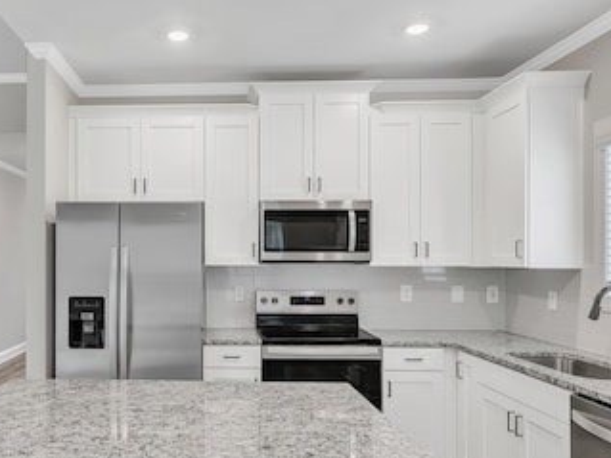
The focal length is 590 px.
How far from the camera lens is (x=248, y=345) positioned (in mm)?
3596

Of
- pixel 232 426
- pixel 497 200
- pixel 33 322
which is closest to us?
pixel 232 426

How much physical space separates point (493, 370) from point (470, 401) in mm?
345

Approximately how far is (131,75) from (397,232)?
214 centimetres

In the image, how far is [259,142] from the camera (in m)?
4.03

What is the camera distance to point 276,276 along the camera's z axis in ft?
14.1

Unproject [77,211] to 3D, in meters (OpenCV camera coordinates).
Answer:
(-1.40, -0.11, 3.44)

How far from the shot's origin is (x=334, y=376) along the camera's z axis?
11.9 feet

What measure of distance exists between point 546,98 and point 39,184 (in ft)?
9.77

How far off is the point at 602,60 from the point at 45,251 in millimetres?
3318

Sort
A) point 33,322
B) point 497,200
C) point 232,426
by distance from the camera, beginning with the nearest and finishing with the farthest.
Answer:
point 232,426
point 33,322
point 497,200

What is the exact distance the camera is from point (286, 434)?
62.1 inches

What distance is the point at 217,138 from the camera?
403 centimetres

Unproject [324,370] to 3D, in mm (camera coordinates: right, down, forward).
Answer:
(104, 869, 3622)

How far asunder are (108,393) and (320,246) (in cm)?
223

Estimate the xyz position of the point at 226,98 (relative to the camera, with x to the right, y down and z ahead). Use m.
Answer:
(-0.60, -0.96, 4.44)

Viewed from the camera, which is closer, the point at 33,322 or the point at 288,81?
the point at 33,322

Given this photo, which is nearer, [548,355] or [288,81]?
[548,355]

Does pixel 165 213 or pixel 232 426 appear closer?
pixel 232 426

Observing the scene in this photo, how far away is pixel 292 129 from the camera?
4056mm

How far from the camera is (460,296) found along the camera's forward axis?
451 cm

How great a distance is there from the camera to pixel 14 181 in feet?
24.7

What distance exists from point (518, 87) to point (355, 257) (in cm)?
134
